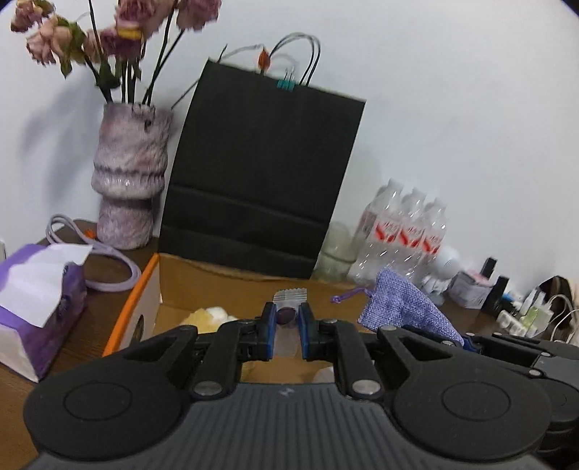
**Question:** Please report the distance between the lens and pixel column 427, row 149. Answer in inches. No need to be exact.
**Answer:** 20 in

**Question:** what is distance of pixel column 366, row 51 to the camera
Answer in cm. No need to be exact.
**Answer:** 42 cm

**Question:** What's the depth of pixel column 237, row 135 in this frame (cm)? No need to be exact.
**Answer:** 36 cm

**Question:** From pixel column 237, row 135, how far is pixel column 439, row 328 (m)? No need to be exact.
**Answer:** 0.35 m

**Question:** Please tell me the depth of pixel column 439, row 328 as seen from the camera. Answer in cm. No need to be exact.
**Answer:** 16 cm

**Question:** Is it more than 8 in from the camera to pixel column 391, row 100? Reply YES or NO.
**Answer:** YES

